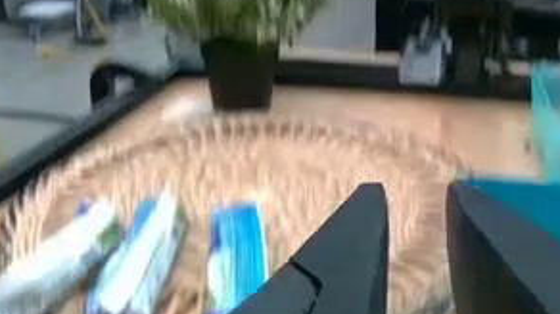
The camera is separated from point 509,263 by 7.4 centimetres.
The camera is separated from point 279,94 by 75.8 centimetres.
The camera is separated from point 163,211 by 43.9 centimetres.
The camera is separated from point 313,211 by 48.6 centimetres.
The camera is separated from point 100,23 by 423.7 centimetres.
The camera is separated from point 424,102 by 71.9 centimetres.
